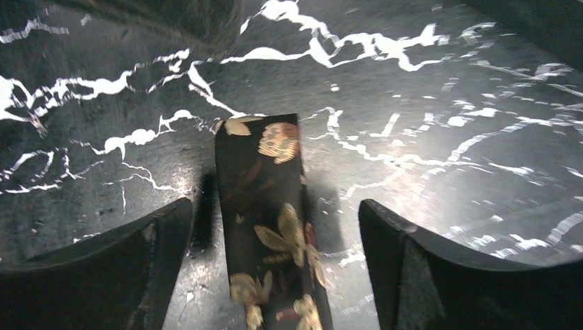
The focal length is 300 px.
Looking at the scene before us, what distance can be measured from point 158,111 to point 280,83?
0.240 ft

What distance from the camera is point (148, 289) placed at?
0.10 meters

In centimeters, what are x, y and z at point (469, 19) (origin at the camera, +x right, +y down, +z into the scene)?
(11.5, -9.4, 19.6)

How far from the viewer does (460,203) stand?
19.5 centimetres

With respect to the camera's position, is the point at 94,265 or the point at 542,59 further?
the point at 542,59

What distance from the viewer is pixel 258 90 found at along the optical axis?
0.18 metres

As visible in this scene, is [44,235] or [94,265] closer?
[94,265]

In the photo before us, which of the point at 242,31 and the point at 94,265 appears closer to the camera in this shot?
the point at 94,265

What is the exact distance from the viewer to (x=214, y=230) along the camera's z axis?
17.9 cm

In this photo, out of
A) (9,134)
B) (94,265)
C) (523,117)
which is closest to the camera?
(94,265)

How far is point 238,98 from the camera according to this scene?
18.0 centimetres

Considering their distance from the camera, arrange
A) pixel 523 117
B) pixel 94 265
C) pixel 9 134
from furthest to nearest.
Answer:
1. pixel 523 117
2. pixel 9 134
3. pixel 94 265

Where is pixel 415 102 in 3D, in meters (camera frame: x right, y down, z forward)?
(0.078, -0.039, 0.192)

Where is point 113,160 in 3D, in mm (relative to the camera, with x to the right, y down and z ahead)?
(-103, -3, 173)

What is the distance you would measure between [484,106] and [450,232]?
0.09 metres

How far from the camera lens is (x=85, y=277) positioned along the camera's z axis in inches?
2.79

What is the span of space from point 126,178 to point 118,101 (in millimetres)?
45

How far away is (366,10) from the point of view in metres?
0.19

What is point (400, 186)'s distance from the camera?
0.625ft

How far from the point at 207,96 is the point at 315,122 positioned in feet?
0.22

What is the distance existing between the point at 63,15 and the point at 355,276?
229mm

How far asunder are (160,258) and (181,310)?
8.2 centimetres

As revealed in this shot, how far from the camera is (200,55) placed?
0.585ft
